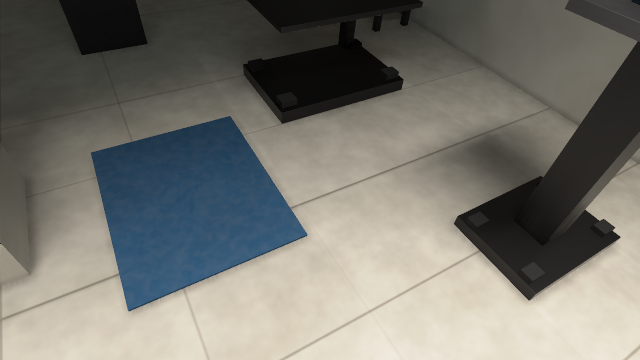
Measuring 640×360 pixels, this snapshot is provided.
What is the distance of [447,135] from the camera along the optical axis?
7.435 feet

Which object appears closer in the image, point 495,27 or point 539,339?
point 539,339

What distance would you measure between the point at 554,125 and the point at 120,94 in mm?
2730

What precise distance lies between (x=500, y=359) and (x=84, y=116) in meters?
2.385

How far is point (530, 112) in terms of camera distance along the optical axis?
8.182 feet

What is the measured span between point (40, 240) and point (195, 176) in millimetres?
682

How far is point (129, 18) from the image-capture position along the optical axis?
2631 millimetres

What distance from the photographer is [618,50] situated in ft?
6.898

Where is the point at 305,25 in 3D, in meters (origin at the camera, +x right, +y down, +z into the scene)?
(-0.072, -0.768, 1.885)

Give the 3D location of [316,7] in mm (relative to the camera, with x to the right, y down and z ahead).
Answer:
(-19, -920, 2022)

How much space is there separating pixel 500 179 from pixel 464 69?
116.2 cm

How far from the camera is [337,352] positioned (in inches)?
53.18

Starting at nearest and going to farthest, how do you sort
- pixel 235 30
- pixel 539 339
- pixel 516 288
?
pixel 539 339
pixel 516 288
pixel 235 30

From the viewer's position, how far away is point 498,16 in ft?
8.725

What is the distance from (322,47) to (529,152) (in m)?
1.652

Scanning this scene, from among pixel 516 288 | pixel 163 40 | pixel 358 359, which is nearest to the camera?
pixel 358 359

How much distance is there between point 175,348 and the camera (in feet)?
4.348

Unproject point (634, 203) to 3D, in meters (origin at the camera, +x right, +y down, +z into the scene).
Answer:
(1.632, 0.122, 1.967)

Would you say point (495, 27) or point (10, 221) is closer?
point (10, 221)

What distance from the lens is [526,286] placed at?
1.526 m

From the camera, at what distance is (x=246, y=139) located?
212.5cm

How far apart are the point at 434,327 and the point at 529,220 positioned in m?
0.667
